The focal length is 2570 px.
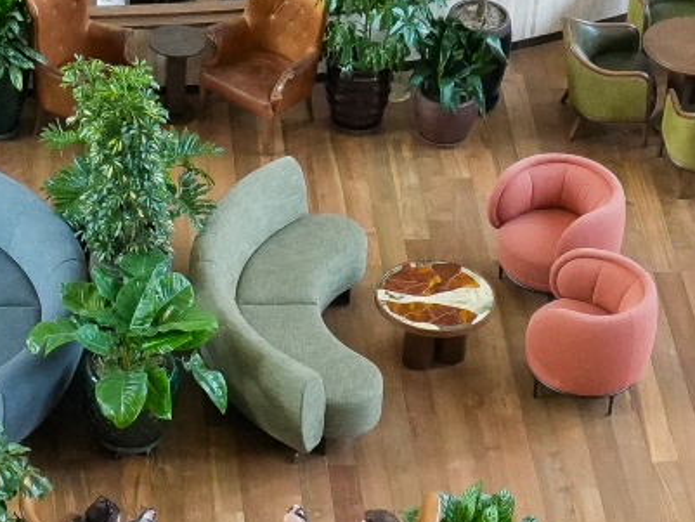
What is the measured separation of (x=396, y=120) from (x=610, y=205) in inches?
79.1

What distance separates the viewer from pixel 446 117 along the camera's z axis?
12.7 m

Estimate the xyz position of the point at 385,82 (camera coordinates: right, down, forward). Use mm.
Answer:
(184, -881, 12760)

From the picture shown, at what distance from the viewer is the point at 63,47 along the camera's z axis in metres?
12.5

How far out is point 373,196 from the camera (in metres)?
12.4

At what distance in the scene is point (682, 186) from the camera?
493 inches

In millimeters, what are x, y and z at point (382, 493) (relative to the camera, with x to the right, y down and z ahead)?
(137, 933, 10353)

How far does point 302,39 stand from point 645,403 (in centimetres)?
287

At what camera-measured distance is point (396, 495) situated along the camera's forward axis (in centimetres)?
1036

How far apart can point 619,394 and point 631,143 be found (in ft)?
7.53

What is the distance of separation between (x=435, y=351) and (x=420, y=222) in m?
1.23

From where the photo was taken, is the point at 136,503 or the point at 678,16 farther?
the point at 678,16

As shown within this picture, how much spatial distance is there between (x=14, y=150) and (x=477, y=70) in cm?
230

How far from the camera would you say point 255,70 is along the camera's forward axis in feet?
41.7

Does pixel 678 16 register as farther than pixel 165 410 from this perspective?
Yes

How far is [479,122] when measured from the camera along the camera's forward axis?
42.8 ft

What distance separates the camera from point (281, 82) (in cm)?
1240

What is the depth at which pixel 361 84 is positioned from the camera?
41.5 ft

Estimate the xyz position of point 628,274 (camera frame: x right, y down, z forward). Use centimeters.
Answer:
(115, 6, 1069)

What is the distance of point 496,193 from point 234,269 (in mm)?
1377

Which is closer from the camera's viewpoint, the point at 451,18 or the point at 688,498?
the point at 688,498
